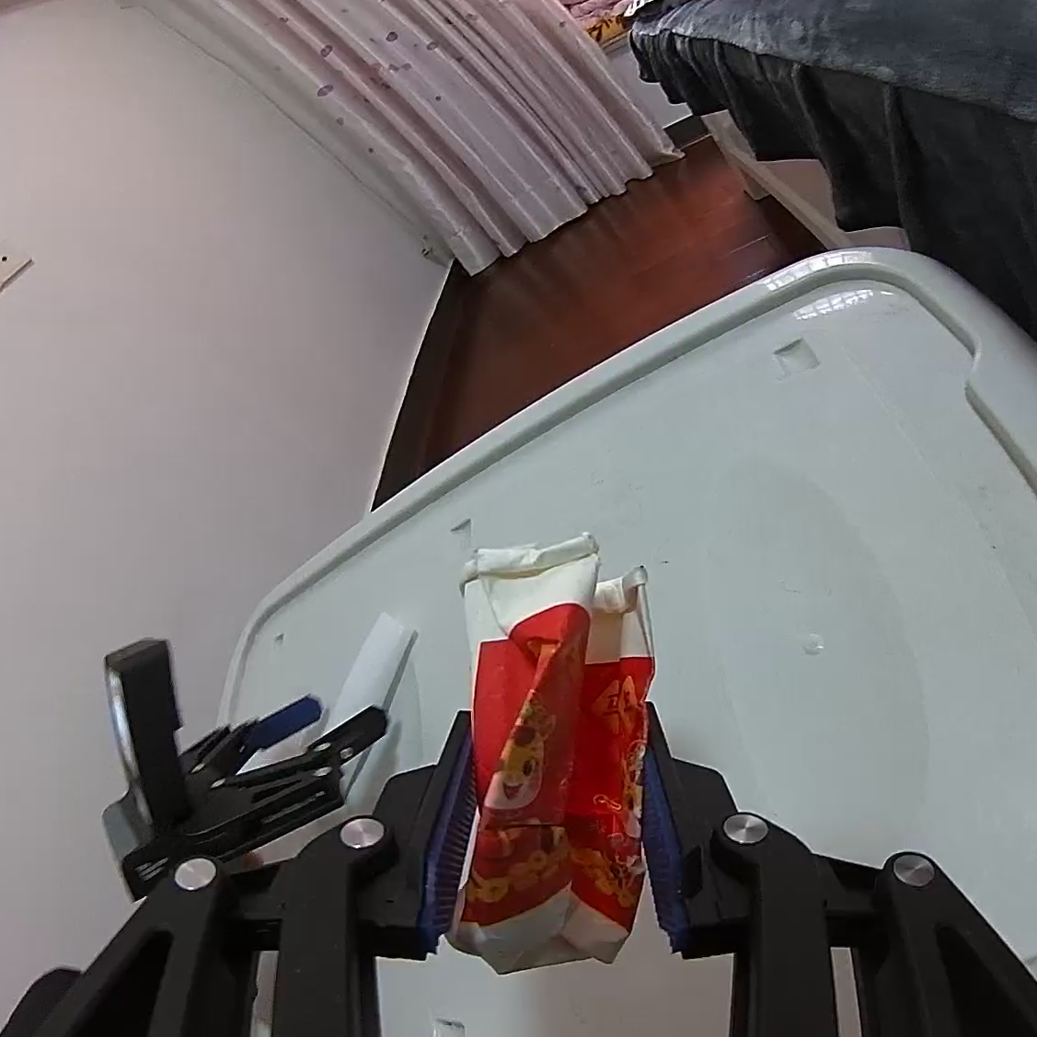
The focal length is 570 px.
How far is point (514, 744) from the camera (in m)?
0.090
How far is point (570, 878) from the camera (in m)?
0.093
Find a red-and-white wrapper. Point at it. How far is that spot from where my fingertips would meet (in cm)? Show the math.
Where the fingertips would meet: pixel (563, 745), depth ≈ 12.9 cm
Red-and-white wrapper: pixel (563, 650), depth ≈ 9.6 cm
Ahead = object depth − fingertip depth = 9.6 − 12.9 = -3.3 cm
Right of the fingertips ≈ 0.0 cm
Down from the fingertips ≈ -2.6 cm
Distance = √(ahead² + right² + down²) = √((-3.3)² + 0.0² + (-2.6)²) = 4.2 cm
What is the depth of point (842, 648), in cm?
18.3
